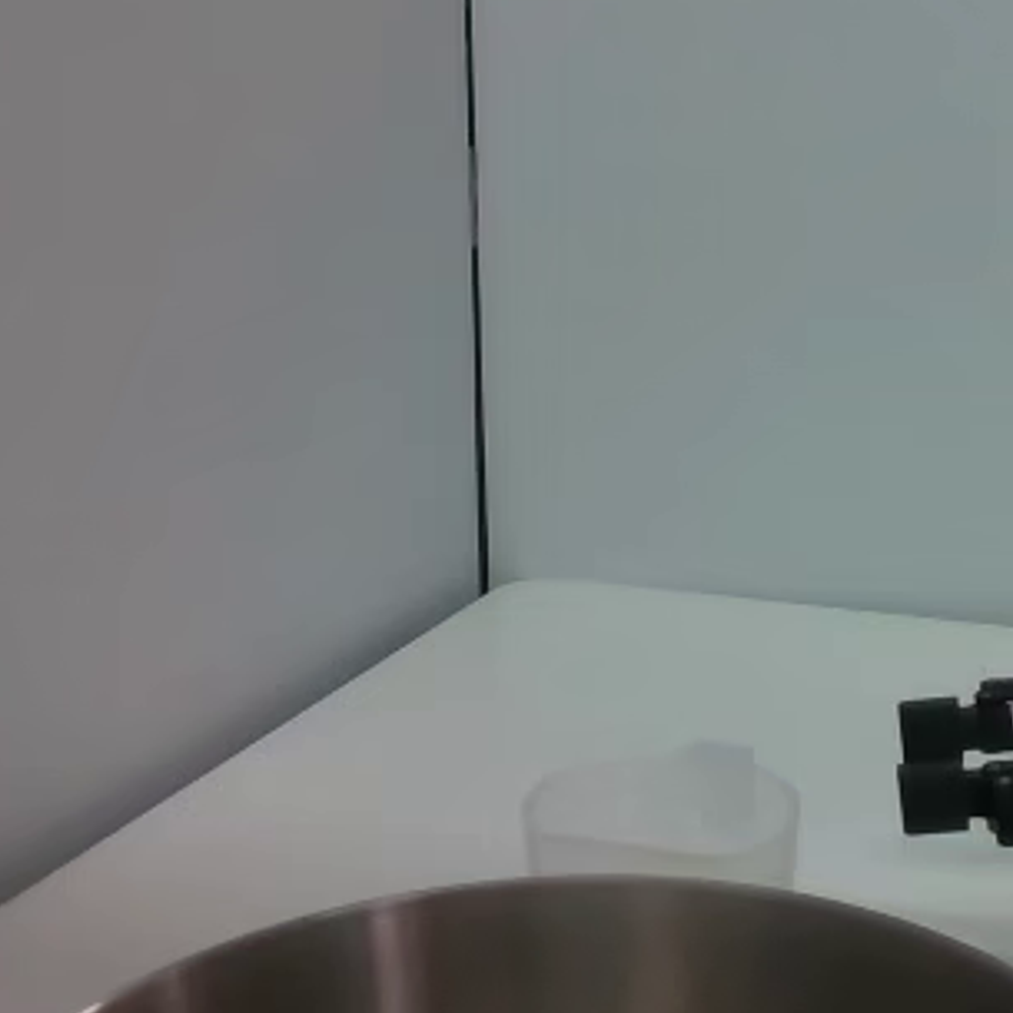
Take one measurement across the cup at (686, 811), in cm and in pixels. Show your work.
True span ≈ 7.1 cm
Endpoints: (526, 803), (798, 817)
Apparent span = √((798 − 526)² + (817 − 803)²) = 272 px
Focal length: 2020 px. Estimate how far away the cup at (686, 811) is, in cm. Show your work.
Depth = focal length × true span ÷ apparent span = 2020 × 7.1 ÷ 272 = 52.7 cm
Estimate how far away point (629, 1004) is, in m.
0.444
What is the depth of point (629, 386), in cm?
91.7
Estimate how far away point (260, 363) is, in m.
0.757
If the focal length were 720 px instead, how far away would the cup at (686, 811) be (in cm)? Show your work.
Depth = focal length × true span ÷ apparent span = 720 × 7.1 ÷ 272 = 18.8 cm
